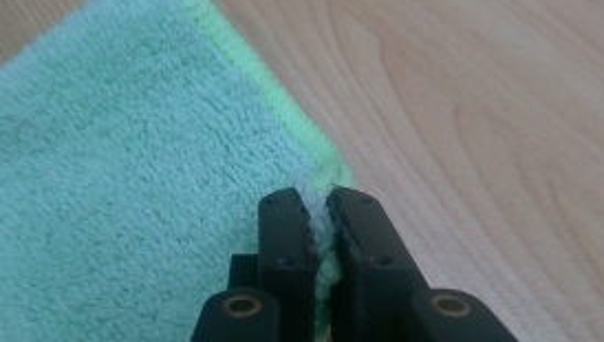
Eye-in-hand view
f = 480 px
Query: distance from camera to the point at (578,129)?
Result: approximately 134 millimeters
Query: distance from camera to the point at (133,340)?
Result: approximately 90 millimeters
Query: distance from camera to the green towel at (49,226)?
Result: approximately 103 millimeters
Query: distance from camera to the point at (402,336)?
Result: approximately 71 millimeters
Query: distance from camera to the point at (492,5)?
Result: approximately 154 millimeters
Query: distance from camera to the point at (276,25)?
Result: approximately 154 millimeters
